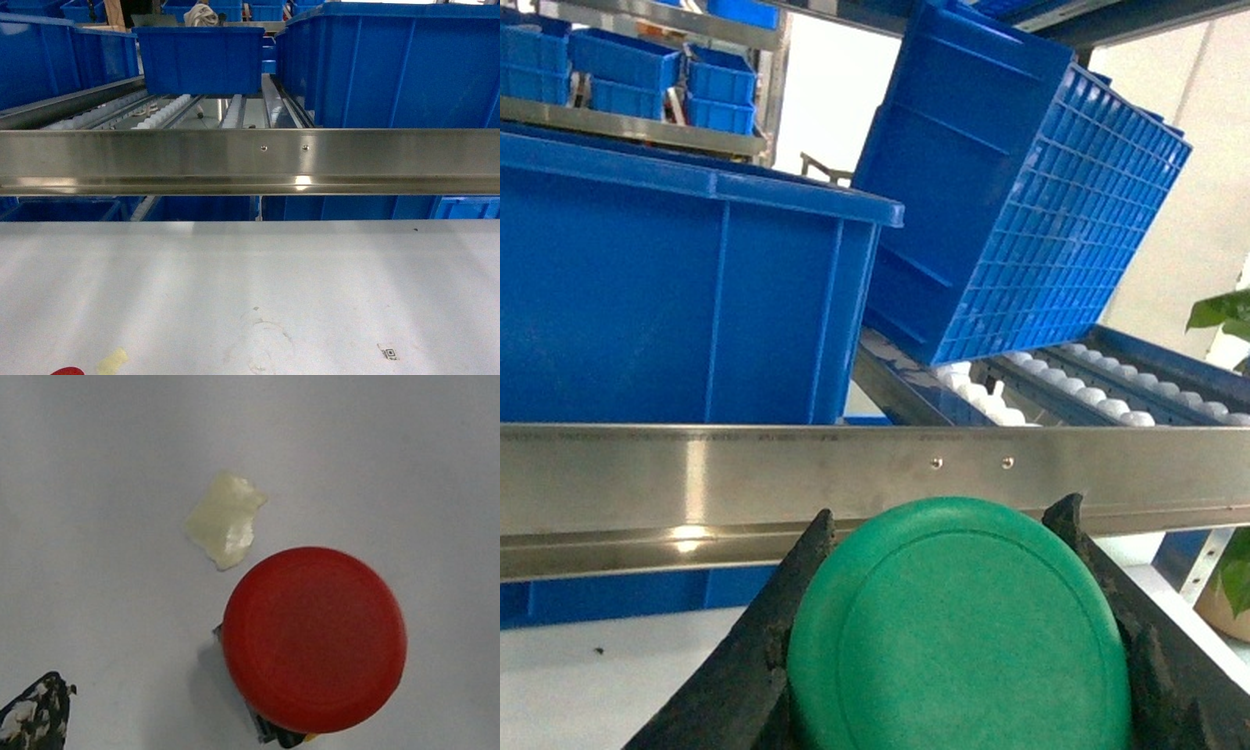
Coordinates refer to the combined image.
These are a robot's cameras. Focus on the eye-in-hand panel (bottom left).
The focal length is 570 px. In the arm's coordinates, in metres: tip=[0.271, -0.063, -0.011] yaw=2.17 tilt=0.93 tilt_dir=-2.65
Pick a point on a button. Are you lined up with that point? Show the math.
Button: pixel (314, 639)
Going straight down, the gripper lands at: (298, 698)
Gap right in the image ≈ 0.004 m
Gap up in the image ≈ 0.011 m
Image right, in the arm's axes = (cos(yaw), sin(yaw)) = (cos(2.17), sin(2.17)) = (-0.564, 0.826)
Image up, in the arm's axes = (-sin(yaw), cos(yaw)) = (-0.826, -0.564)
Move = gap right × image right + gap up × image up = 0.004 × (-0.564, 0.826) + 0.011 × (-0.826, -0.564) = (-0.011, -0.003) m
Goal = tip + move = (0.271, -0.063) + (-0.011, -0.003) = (0.260, -0.066) m
Length of the move = √((-0.011)² + (-0.003)²) = 0.011 m
Lined up (within 0.02 m)? 0.011 < 0.02, so yes
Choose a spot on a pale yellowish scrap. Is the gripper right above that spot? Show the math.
Pale yellowish scrap: pixel (225, 520)
Going straight down, the gripper lands at: (298, 698)
Gap right in the image ≈ -0.008 m
Gap up in the image ≈ 0.071 m
Image right, in the arm's axes = (cos(yaw), sin(yaw)) = (cos(2.17), sin(2.17)) = (-0.564, 0.826)
Image up, in the arm's axes = (-sin(yaw), cos(yaw)) = (-0.826, -0.564)
Move = gap right × image right + gap up × image up = -0.008 × (-0.564, 0.826) + 0.071 × (-0.826, -0.564) = (-0.054, -0.047) m
Goal = tip + move = (0.271, -0.063) + (-0.054, -0.047) = (0.217, -0.110) m
Length of the move = √((-0.054)² + (-0.047)²) = 0.072 m
Lined up (within 0.02 m)? 0.072 ≥ 0.02, so no
